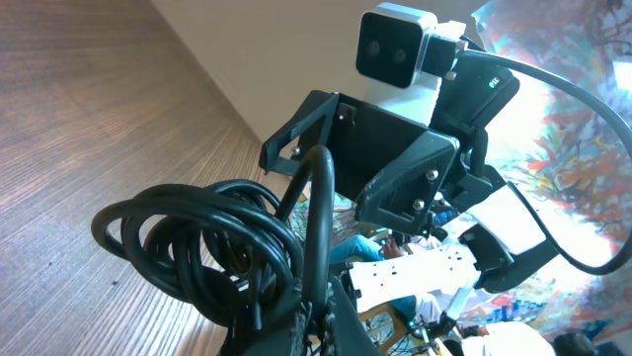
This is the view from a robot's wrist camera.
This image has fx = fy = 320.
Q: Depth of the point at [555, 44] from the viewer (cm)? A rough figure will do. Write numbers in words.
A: Two hundred thirty-one centimetres
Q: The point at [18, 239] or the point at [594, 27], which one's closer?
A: The point at [18, 239]
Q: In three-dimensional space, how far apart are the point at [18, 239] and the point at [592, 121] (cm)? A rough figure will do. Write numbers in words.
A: Three hundred twenty-nine centimetres
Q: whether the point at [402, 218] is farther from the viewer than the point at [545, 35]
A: No
